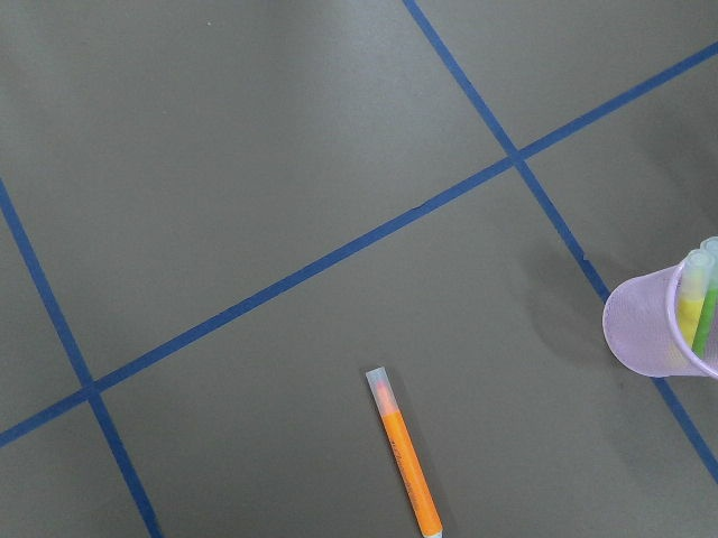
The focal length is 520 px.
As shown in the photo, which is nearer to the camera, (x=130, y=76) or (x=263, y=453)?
(x=263, y=453)

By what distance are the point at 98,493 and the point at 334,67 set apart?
1.323 feet

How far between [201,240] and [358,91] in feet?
0.62

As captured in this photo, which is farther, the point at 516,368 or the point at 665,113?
the point at 665,113

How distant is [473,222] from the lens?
1.446 ft

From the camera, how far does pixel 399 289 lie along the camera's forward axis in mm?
430

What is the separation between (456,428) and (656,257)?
0.22 meters

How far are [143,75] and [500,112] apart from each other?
12.60 inches

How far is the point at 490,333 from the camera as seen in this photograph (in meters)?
0.42

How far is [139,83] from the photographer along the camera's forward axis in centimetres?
46.3

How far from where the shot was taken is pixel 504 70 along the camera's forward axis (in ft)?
1.54

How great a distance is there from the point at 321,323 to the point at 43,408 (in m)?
0.23

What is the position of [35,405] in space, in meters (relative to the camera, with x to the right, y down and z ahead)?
(-0.258, 0.107, 0.413)

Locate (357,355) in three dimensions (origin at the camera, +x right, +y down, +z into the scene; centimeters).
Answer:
(-0.1, 6.8, 42.0)

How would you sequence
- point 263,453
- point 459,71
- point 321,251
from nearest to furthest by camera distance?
point 263,453 → point 321,251 → point 459,71

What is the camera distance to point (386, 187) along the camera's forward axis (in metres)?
0.45

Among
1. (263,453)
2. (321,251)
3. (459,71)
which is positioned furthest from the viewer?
(459,71)

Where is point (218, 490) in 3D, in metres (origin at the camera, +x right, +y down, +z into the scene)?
(-0.109, 0.169, 0.402)

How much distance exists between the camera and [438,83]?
1.526ft

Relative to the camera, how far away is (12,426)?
410mm

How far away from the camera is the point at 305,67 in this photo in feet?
1.53

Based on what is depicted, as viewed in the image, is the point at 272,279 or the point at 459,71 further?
the point at 459,71

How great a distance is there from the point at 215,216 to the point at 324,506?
0.817ft
